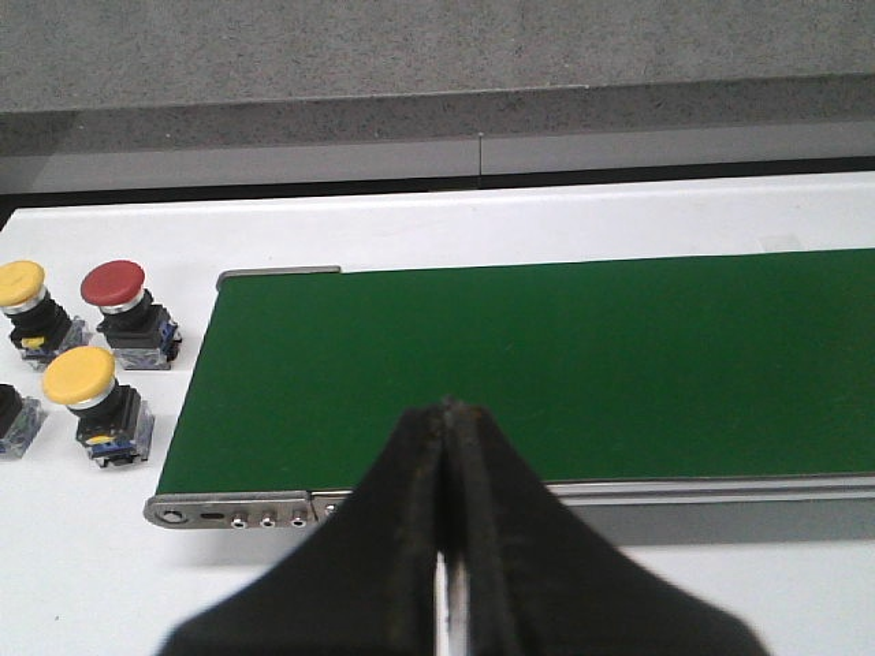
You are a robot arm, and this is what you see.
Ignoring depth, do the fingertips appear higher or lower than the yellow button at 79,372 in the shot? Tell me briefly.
The fingertips are lower in the shot.
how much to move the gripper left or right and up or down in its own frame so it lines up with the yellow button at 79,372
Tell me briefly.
Go 0.191 metres to the left and 0.094 metres down.
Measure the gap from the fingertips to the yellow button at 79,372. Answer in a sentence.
The straight-line distance between the gripper tips and the yellow button at 79,372 is 0.319 metres.
